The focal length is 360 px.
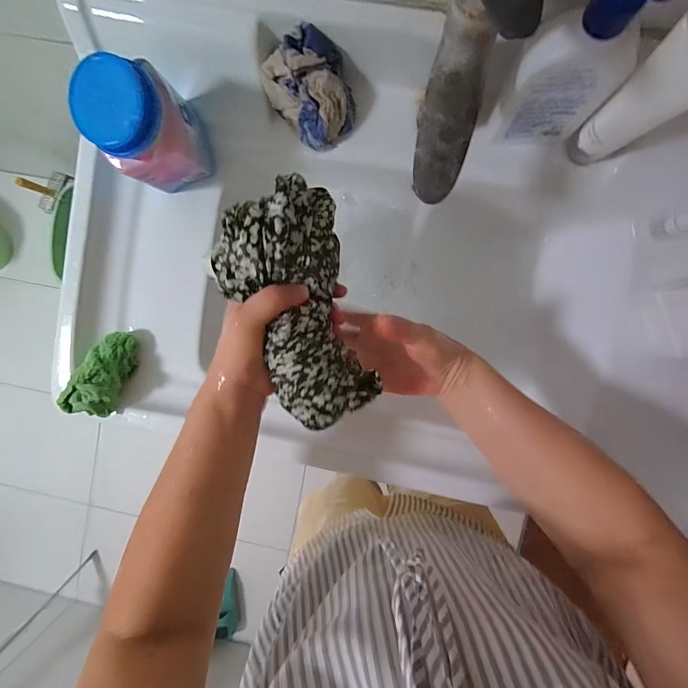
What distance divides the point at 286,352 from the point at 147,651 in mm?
226

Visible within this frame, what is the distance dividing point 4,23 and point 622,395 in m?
1.877

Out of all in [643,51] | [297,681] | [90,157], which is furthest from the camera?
[90,157]

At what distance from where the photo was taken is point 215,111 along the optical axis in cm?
40.6

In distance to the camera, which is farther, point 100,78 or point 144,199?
point 144,199

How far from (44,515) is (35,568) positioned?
0.227 metres

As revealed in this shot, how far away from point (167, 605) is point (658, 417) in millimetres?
520

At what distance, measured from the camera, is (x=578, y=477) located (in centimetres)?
29.2

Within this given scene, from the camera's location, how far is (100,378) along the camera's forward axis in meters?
0.408

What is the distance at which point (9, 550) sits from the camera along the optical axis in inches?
59.08

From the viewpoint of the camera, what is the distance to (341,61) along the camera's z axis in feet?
1.232

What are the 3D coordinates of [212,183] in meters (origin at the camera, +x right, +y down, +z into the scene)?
(-0.161, -0.197, 0.437)

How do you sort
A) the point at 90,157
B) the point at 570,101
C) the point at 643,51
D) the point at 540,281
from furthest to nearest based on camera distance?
the point at 540,281 → the point at 90,157 → the point at 570,101 → the point at 643,51

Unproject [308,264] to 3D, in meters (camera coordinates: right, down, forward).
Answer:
(-0.027, -0.061, 0.275)

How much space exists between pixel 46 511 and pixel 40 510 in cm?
2.2

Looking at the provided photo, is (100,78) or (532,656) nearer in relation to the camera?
(532,656)

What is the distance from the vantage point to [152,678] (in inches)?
9.10

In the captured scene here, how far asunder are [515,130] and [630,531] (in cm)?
37.7

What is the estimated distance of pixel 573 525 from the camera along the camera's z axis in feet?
0.942

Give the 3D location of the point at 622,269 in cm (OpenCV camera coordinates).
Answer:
(31.9, -8.6, 40.8)

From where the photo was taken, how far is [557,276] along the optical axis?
469 mm

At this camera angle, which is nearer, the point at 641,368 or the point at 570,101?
the point at 570,101

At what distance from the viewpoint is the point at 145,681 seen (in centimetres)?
22.8
